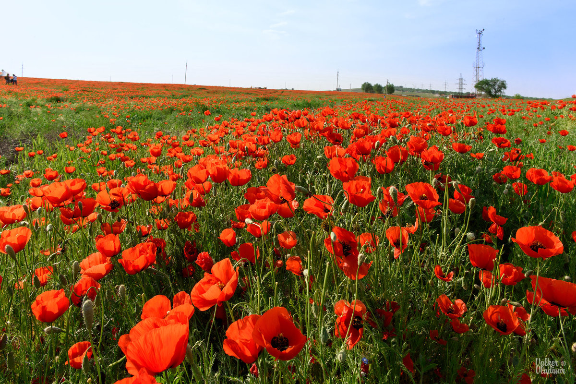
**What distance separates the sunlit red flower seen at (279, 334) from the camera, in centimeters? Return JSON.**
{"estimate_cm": 47.7}

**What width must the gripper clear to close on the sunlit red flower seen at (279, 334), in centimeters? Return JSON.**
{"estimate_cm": 6.5}

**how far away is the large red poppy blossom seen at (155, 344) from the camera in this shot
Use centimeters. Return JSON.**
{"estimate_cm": 39.9}

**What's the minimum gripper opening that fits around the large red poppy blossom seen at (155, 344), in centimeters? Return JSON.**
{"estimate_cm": 7.3}

